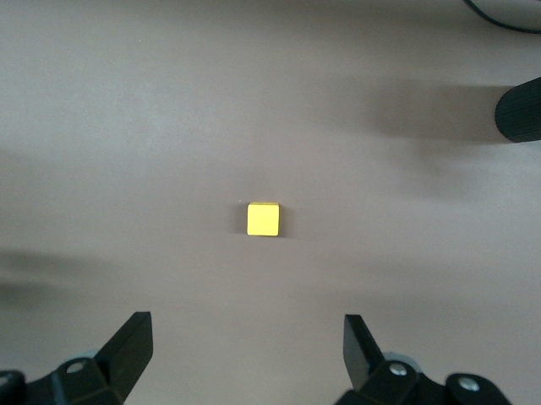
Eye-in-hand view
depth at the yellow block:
527 mm
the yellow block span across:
49 mm
